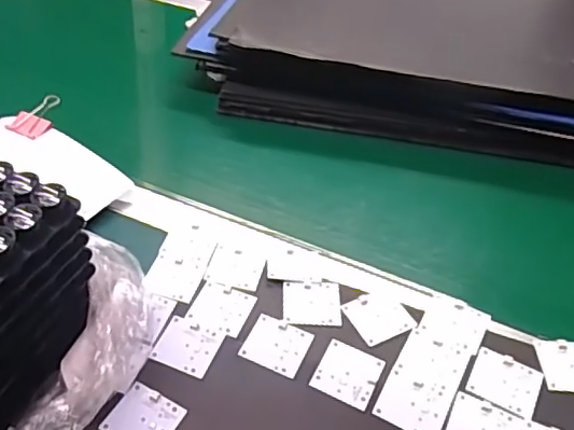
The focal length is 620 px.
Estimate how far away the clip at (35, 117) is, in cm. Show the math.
Opposite edges: (7, 129), (60, 98)
Actual size ≈ 6.7 cm
Apparent size = √((60 − 7)² + (129 − 98)²) = 61 px
Depth = focal length × actual size ÷ apparent size = 620 × 6.7 ÷ 61 = 68.1 cm
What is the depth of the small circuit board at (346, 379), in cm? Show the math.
Opposite edges: (319, 362), (375, 389)
Actual size ≈ 4.8 cm
Apparent size = √((375 − 319)² + (389 − 362)²) = 62 px
Depth = focal length × actual size ÷ apparent size = 620 × 4.8 ÷ 62 = 48.0 cm
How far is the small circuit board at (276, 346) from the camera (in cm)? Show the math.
Opposite edges: (249, 332), (304, 358)
Actual size ≈ 4.9 cm
Apparent size = √((304 − 249)² + (358 − 332)²) = 61 px
Depth = focal length × actual size ÷ apparent size = 620 × 4.9 ÷ 61 = 49.8 cm
